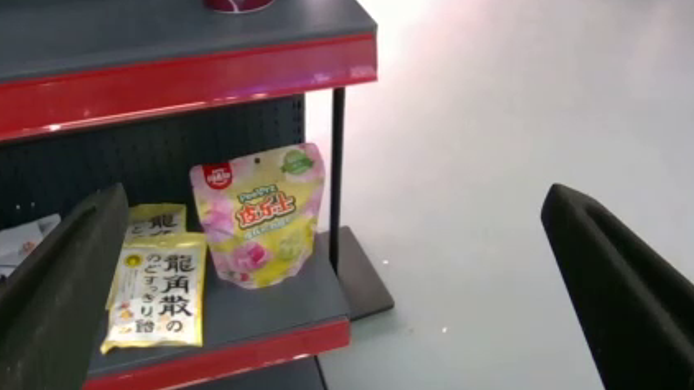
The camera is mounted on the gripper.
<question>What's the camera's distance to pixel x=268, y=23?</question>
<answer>468 mm.</answer>
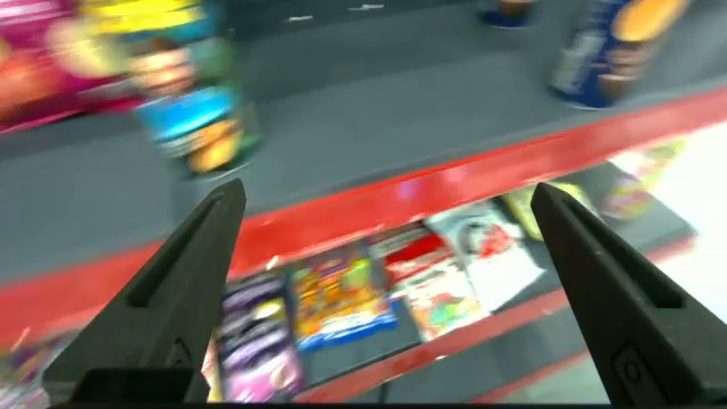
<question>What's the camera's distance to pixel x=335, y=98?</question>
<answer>364 mm.</answer>
